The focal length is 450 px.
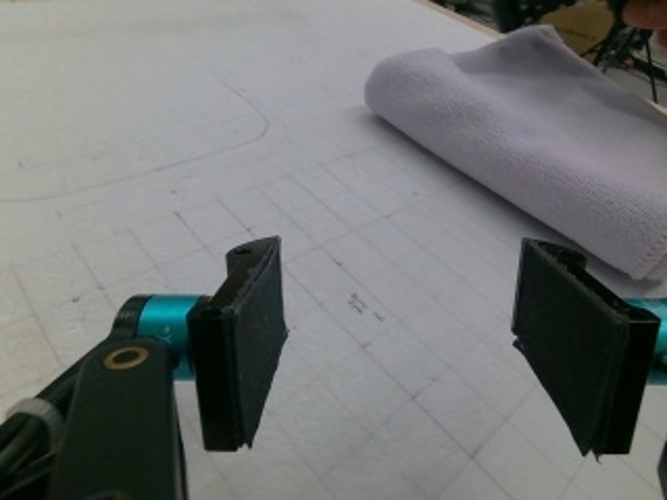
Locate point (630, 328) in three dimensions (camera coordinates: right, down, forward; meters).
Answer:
(0.044, 0.012, 0.065)

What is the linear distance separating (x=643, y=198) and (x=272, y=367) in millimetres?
179

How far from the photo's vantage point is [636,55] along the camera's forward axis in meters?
2.604

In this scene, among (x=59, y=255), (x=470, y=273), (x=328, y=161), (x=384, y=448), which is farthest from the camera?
(x=328, y=161)

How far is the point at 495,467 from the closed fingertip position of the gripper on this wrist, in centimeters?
6.9

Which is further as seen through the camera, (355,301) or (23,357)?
(355,301)

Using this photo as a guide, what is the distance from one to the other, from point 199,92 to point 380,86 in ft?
0.353

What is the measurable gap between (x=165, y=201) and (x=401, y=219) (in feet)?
0.344

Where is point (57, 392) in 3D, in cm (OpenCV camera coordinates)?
(-4.0, 2.1, 6.8)

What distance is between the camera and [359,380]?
0.147 meters

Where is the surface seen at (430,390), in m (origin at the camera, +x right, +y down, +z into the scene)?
(0.032, 0.047, 0.148)

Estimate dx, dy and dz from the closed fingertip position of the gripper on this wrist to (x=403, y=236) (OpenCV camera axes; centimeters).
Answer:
(1.6, -1.4, 9.1)

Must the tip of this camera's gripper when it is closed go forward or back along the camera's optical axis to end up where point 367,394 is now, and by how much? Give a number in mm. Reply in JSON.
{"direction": "forward", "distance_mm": 31}

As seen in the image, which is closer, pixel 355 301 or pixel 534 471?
pixel 534 471

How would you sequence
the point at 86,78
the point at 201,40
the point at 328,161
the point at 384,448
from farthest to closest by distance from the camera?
the point at 201,40
the point at 86,78
the point at 328,161
the point at 384,448

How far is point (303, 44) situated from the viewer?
0.359 meters

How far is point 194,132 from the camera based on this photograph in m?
0.240

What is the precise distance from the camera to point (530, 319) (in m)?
0.095

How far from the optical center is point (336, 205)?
0.214m

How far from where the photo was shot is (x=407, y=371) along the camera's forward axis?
5.99 inches

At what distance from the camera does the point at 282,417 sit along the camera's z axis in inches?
5.27

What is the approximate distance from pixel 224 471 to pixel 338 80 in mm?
270

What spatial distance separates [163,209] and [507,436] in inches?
6.14

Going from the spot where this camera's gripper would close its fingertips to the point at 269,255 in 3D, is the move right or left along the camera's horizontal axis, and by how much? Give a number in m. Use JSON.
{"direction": "left", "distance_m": 0.029}

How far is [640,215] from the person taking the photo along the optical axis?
0.183 m

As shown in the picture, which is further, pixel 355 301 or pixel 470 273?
pixel 470 273

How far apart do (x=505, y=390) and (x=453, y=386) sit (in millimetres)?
19
